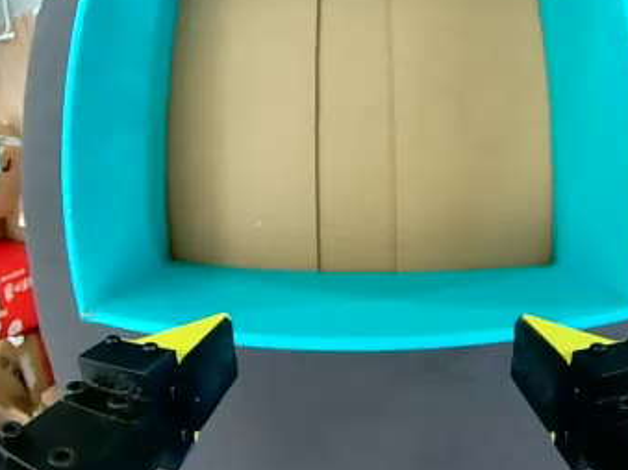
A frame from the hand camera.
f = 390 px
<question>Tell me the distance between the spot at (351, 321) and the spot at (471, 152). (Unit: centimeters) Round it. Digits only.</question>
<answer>18</answer>
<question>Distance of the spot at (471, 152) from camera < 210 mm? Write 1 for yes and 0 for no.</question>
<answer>0</answer>
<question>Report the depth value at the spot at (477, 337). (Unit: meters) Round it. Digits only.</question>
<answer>0.20</answer>
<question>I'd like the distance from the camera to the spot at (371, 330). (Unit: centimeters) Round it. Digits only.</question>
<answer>22</answer>
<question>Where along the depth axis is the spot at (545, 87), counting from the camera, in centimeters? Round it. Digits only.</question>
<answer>29</answer>
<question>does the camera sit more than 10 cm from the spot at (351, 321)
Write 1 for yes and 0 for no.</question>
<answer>1</answer>
